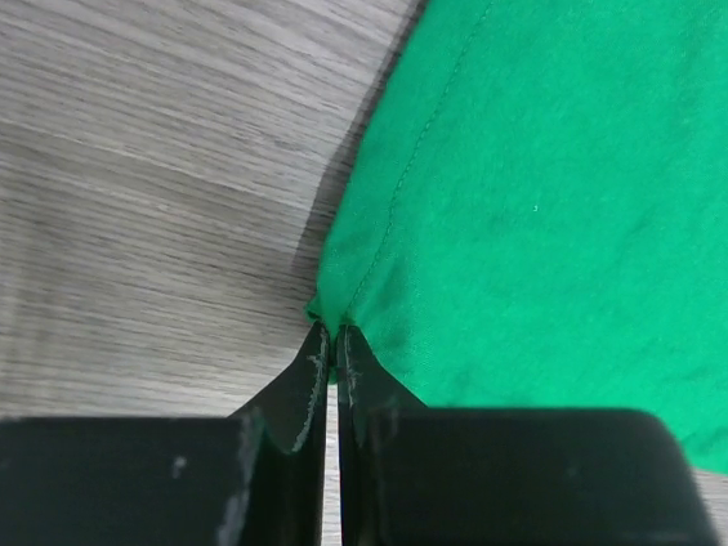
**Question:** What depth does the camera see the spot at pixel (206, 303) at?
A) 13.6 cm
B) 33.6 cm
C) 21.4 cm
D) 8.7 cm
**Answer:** A)

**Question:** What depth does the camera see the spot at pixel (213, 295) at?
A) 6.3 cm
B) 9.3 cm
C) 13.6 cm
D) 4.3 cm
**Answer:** C)

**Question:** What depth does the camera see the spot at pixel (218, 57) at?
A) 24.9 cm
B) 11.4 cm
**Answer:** B)

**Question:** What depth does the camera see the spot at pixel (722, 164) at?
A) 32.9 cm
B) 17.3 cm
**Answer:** B)

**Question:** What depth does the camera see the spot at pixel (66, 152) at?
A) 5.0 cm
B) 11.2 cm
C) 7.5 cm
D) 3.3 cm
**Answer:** B)

